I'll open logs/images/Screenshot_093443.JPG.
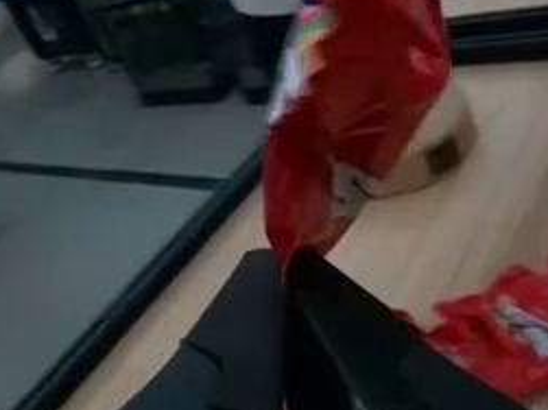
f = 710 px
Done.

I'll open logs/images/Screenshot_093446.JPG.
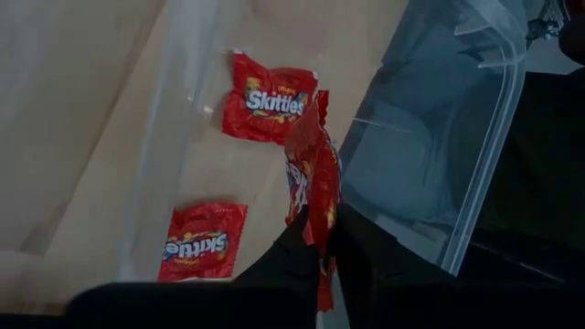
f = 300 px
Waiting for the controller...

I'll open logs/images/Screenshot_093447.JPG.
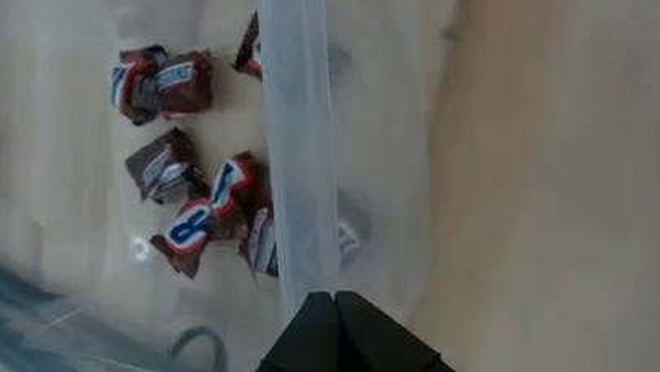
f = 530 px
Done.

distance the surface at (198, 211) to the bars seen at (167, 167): 0.1 feet.
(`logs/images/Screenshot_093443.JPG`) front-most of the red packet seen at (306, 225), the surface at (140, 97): The red packet seen at (306, 225).
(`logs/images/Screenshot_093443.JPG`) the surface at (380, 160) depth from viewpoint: 0.3 feet.
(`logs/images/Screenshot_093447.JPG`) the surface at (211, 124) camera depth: 1.0 feet.
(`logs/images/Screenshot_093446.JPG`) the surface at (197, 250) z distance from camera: 0.8 feet.
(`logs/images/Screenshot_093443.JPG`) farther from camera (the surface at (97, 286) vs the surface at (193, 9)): The surface at (193, 9).
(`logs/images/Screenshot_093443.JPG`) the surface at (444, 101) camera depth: 2.0 feet.
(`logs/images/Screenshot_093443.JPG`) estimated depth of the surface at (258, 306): 0.3 feet.
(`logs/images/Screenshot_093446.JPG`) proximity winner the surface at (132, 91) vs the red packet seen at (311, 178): The red packet seen at (311, 178).
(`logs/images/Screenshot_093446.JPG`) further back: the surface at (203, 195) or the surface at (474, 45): The surface at (203, 195).
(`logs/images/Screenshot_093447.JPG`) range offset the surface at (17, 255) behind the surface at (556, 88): 0.6 feet.
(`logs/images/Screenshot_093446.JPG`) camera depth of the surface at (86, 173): 0.7 feet.
